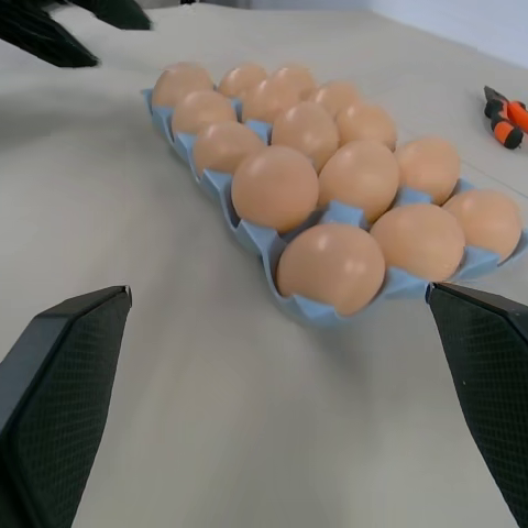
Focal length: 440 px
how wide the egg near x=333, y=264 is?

4.3 cm

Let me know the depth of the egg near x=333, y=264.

17.6 cm

